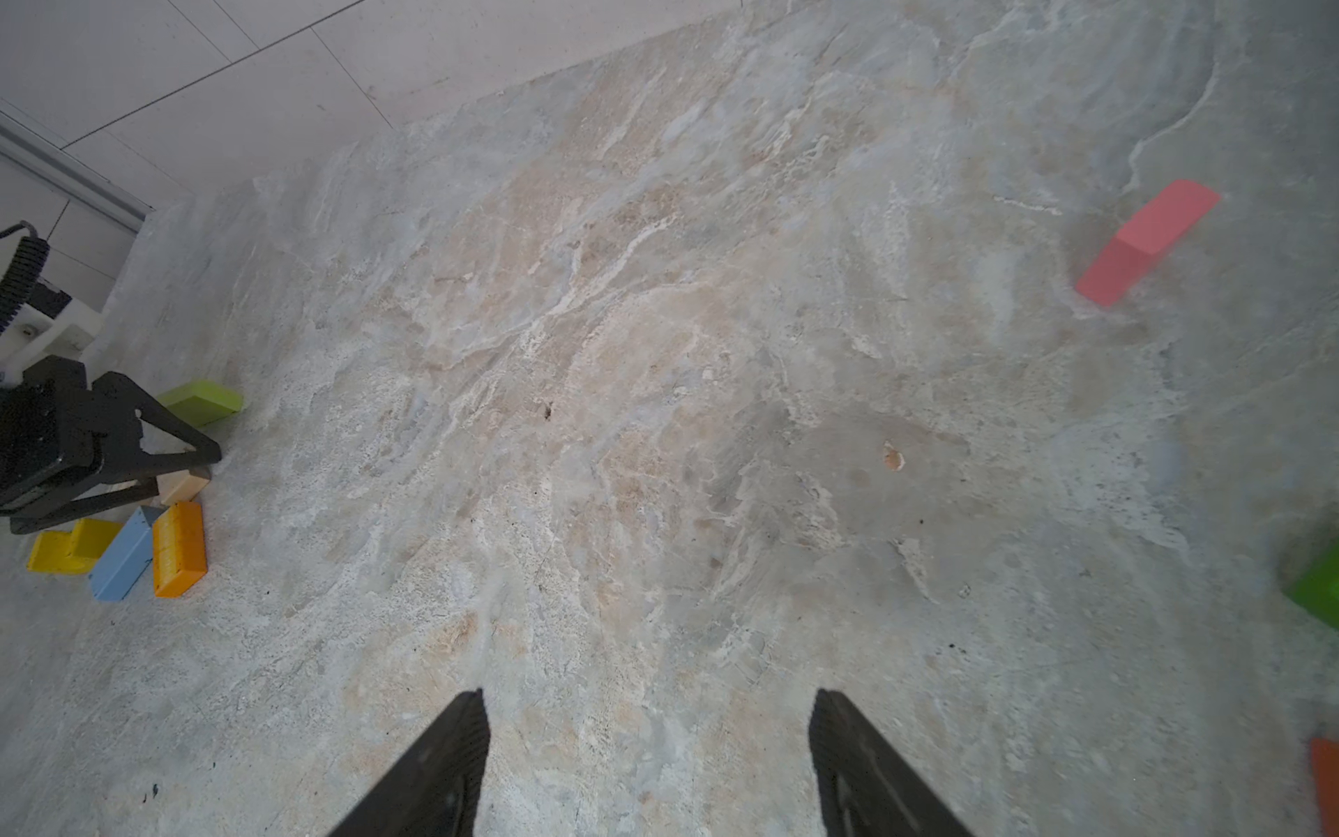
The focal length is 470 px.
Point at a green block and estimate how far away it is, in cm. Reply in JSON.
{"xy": [202, 402], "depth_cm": 35.5}
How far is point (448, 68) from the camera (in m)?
0.40
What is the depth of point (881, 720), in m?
0.18
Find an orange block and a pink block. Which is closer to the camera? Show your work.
Orange block: at (178, 530), depth ≈ 33.2 cm
Pink block: at (1141, 242), depth ≈ 16.7 cm
Compare the depths: 16.7 < 33.2
Answer: pink block
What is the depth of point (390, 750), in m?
0.24
